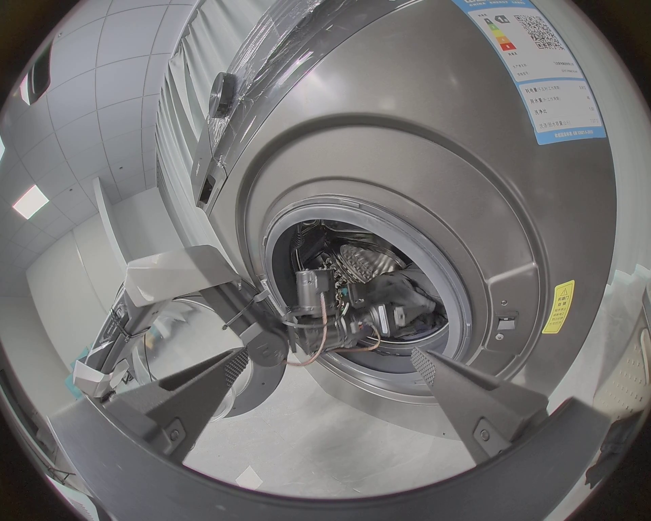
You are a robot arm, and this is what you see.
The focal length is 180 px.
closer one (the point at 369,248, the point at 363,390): point at 363,390
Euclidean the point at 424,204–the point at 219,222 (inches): 14.2
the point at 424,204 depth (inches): 4.5
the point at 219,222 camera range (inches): 12.8
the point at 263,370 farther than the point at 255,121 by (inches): 8.6
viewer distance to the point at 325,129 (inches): 4.8
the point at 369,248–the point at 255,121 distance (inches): 17.1
